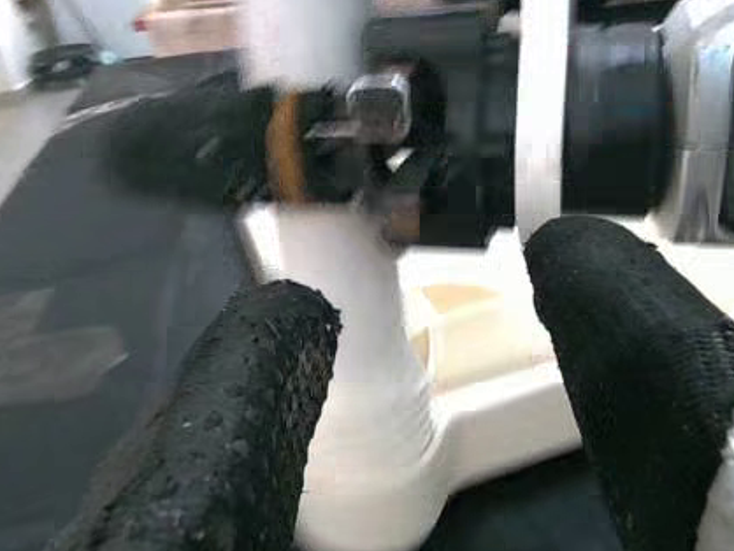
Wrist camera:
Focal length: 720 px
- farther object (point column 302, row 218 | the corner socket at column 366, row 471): the corner socket at column 366, row 471
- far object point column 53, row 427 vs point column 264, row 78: point column 53, row 427
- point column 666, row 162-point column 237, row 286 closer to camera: point column 666, row 162
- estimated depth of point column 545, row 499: 24.0 centimetres
